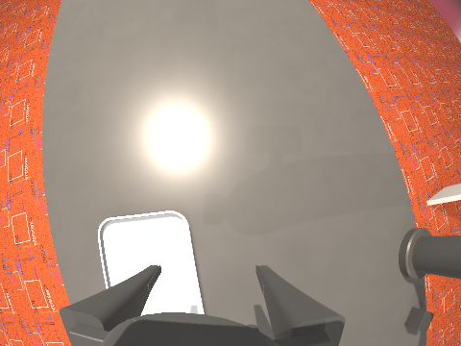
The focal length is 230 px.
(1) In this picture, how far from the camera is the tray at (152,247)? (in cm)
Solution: 25.5 cm
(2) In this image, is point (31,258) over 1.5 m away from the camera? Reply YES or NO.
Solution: NO
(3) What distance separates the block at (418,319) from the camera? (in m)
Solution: 0.242 m
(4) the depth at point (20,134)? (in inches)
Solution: 39.6 in
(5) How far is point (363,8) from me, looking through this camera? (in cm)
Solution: 162.8 cm
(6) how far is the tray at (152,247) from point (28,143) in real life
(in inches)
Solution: 53.8 in
